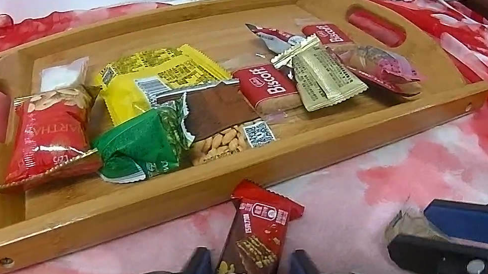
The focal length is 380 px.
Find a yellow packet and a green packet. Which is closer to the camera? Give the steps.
Yellow packet: pixel (128, 94), depth: about 22.8 cm
Green packet: pixel (150, 144), depth: about 18.5 cm
Compare the depths: 18.5 < 22.8
Closer to the camera: green packet
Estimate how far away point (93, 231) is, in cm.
16.5
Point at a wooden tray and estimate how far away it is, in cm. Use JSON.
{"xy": [50, 221], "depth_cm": 15.3}
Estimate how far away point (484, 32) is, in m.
0.458
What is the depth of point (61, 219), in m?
0.154
